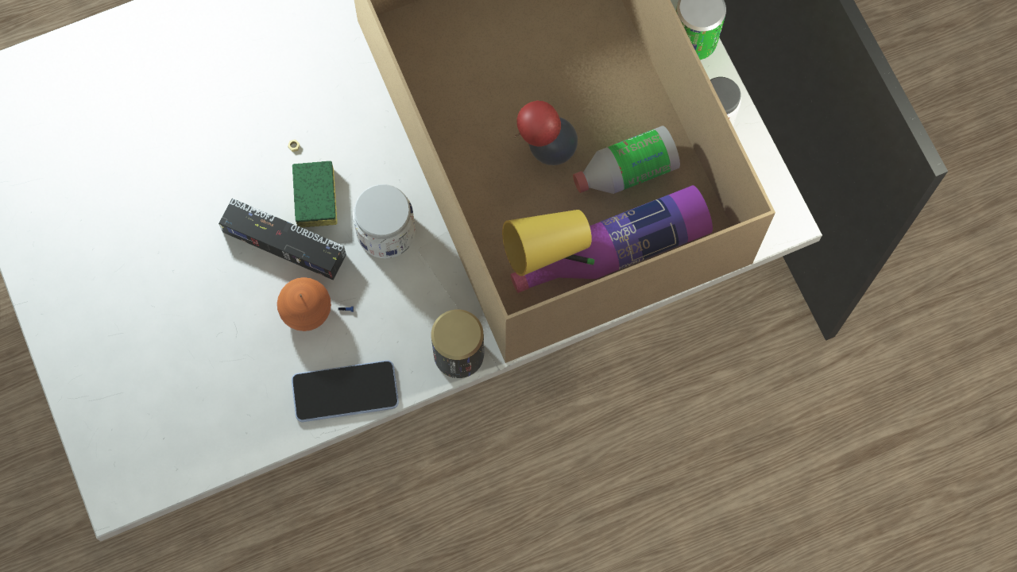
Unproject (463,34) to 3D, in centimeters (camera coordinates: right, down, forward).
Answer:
(-7.0, -39.2, 262.6)

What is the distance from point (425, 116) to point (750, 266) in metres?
0.55

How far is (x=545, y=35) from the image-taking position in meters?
2.63

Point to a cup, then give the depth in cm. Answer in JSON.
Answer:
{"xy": [544, 239], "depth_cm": 234.8}

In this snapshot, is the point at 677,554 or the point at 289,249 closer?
the point at 289,249

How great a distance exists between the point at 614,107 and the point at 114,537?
1.29m

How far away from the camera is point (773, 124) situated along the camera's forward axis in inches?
120.57

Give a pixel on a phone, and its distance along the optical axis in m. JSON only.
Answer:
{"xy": [345, 391], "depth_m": 2.444}

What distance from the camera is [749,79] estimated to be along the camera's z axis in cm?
309.1

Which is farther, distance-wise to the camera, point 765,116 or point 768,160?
point 765,116

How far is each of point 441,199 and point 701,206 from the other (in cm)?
37.9

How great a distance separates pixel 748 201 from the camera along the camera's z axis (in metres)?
2.40

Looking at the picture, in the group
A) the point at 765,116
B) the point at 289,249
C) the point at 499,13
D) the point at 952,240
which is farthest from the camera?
the point at 952,240

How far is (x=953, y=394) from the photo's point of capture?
10.642 feet

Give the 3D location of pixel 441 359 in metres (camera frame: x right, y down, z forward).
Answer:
(-0.095, 0.104, 2.387)

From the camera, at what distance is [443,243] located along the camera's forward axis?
2523 mm

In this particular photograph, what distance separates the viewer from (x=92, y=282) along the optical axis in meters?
2.50

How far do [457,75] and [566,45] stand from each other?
178 mm

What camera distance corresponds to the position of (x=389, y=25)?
262.9 cm
